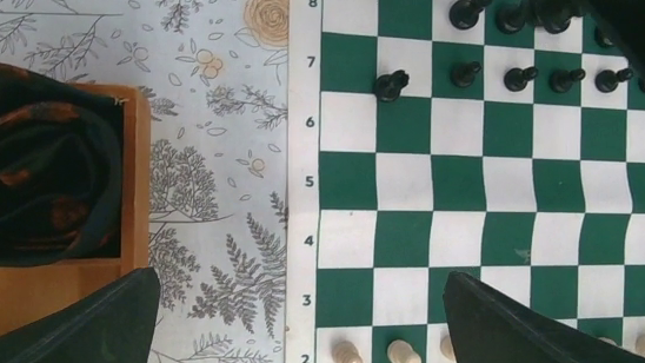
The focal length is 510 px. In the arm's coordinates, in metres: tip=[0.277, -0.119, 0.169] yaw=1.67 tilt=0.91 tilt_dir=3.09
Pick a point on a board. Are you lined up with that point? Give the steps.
Board: at (538, 189)
Going straight down, the gripper lands at: (256, 253)
Gap right in the picture ≈ 0.189 m
Gap up in the picture ≈ 0.043 m
Picture right, in the arm's axes = (cos(yaw), sin(yaw)) = (cos(1.67), sin(1.67)) = (-0.099, 0.995)
Picture up, in the arm's axes = (-sin(yaw), cos(yaw)) = (-0.995, -0.099)
Move = gap right × picture right + gap up × picture up = 0.189 × (-0.099, 0.995) + 0.043 × (-0.995, -0.099) = (-0.061, 0.184) m
Target = tip + move = (0.277, -0.119) + (-0.061, 0.184) = (0.216, 0.065) m
Length of the move = √((-0.061)² + 0.184²) = 0.194 m
Lined up (within 0.02 m)? 0.194 ≥ 0.02, so no
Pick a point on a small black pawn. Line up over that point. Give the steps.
Small black pawn: at (518, 77)
Going straight down, the gripper lands at: (256, 253)
Gap right in the picture ≈ 0.169 m
Gap up in the picture ≈ 0.116 m
Picture right, in the arm's axes = (cos(yaw), sin(yaw)) = (cos(1.67), sin(1.67)) = (-0.099, 0.995)
Picture up, in the arm's axes = (-sin(yaw), cos(yaw)) = (-0.995, -0.099)
Move = gap right × picture right + gap up × picture up = 0.169 × (-0.099, 0.995) + 0.116 × (-0.995, -0.099) = (-0.132, 0.157) m
Target = tip + move = (0.277, -0.119) + (-0.132, 0.157) = (0.145, 0.038) m
Length of the move = √((-0.132)² + 0.157²) = 0.205 m
Lined up before moving (within 0.02 m)? 0.205 ≥ 0.02, so no
